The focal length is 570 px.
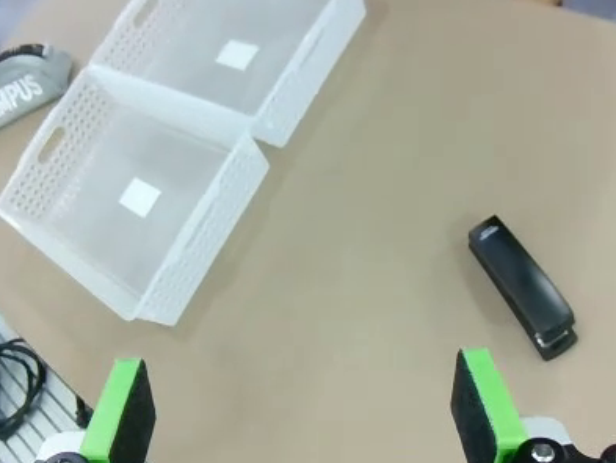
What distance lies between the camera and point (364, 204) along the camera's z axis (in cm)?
52.8

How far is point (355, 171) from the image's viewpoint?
545mm

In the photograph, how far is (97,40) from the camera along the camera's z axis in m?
0.799

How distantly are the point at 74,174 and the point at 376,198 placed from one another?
40.1 centimetres

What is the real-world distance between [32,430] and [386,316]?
582 mm

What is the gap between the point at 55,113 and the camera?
2.105 ft

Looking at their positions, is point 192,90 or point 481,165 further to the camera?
point 192,90

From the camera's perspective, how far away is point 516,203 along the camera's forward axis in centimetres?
47.4

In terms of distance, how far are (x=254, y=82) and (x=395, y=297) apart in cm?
30.5

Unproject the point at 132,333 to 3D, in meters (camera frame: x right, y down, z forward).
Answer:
(-0.183, 0.108, 0.571)

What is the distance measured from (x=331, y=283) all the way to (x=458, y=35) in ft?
0.951

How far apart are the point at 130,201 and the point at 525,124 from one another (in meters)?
0.435

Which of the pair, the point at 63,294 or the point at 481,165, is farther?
the point at 63,294

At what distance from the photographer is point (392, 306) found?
0.482 m

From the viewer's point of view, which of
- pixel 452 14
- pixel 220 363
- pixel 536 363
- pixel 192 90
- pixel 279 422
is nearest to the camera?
pixel 536 363

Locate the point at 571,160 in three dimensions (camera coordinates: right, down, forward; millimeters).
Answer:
(234, -61, 467)

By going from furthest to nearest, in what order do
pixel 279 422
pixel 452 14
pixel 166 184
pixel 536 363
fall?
pixel 166 184 > pixel 452 14 > pixel 279 422 > pixel 536 363

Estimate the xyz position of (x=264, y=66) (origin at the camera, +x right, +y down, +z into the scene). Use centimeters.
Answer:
(-5.0, -19.0, 64.0)

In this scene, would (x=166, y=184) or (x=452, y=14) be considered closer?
(x=452, y=14)

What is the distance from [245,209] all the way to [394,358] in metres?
0.217

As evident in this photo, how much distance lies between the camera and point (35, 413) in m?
0.749

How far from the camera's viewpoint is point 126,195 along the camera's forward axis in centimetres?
64.4

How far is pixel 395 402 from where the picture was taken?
17.71 inches
